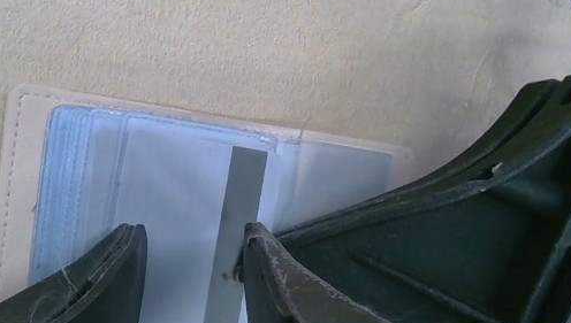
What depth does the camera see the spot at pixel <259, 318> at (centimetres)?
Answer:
10.5 centimetres
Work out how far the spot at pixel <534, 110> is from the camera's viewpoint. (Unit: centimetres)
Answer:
17.1 centimetres
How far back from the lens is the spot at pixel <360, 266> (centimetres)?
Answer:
16.4 centimetres
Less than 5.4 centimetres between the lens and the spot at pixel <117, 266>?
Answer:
no
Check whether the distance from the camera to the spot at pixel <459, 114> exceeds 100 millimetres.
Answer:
yes
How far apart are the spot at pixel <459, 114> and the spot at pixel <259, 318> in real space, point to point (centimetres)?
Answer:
17.3 centimetres
